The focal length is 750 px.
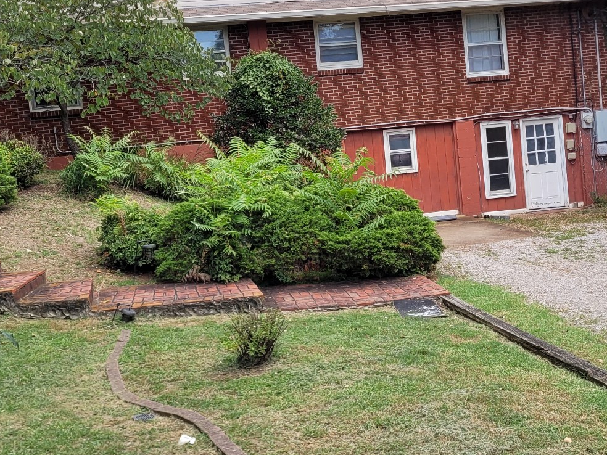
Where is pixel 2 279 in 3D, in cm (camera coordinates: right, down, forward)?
(-315, 53, 828)

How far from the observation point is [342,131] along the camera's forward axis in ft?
49.7

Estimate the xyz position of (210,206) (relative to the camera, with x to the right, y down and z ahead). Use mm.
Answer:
(-1078, -264, 8985)

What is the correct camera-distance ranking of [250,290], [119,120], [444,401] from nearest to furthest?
[444,401], [250,290], [119,120]

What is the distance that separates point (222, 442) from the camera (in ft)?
14.6

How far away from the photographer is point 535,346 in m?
6.11

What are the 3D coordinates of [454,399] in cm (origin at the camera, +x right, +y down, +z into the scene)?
(99, 111, 486)

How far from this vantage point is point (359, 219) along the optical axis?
9283mm

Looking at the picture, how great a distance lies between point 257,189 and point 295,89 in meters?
5.56

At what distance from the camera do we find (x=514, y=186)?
17.0 m

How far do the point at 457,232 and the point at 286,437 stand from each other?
1043cm

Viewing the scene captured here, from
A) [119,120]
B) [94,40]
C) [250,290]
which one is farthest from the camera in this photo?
[119,120]

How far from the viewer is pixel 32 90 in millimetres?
13381

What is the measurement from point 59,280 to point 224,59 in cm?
772

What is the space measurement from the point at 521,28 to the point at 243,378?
45.6 feet

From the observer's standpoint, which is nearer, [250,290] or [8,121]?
[250,290]

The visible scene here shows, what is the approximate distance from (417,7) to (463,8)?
3.98ft

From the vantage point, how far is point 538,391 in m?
4.99

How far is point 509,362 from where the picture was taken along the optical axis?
571cm

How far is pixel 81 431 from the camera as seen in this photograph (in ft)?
15.8

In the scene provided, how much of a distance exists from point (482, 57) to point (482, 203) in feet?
11.3

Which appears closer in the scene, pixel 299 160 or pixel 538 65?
pixel 299 160

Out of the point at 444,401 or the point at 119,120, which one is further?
the point at 119,120
